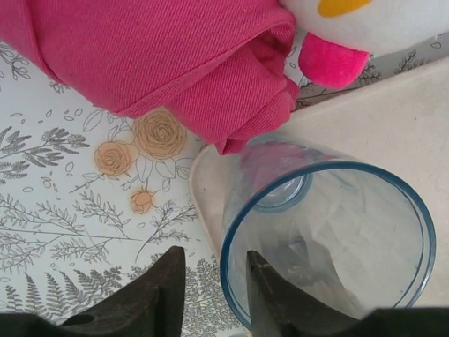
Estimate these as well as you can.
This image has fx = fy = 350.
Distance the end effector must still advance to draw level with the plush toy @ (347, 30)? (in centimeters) Approx. 10.5 cm.
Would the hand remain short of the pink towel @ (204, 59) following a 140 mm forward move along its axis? No.
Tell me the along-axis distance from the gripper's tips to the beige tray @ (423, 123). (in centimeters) Approx. 13.0 cm.
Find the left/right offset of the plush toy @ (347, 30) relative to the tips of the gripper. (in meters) 0.068 m right.
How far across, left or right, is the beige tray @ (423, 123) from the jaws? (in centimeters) 15.2 cm right.
